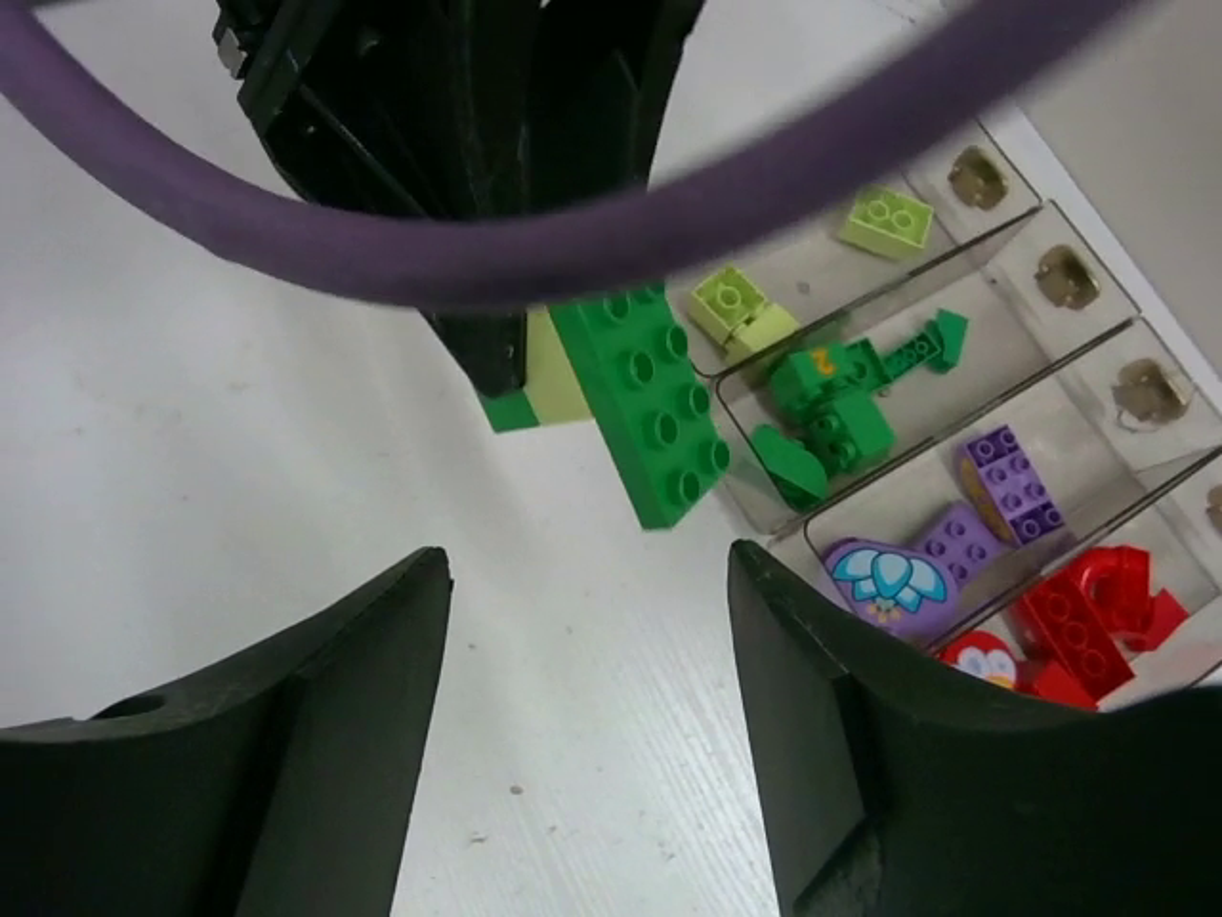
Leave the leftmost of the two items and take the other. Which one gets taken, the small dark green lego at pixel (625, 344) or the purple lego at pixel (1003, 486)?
the purple lego
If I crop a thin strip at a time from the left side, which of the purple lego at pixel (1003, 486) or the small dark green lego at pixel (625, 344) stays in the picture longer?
the purple lego
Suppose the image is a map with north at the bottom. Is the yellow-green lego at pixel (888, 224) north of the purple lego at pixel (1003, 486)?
no
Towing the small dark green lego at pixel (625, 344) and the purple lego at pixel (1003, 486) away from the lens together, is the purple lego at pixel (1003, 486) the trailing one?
no
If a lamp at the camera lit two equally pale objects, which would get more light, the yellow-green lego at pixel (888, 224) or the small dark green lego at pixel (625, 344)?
the small dark green lego
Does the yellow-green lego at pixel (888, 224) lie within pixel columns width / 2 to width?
yes
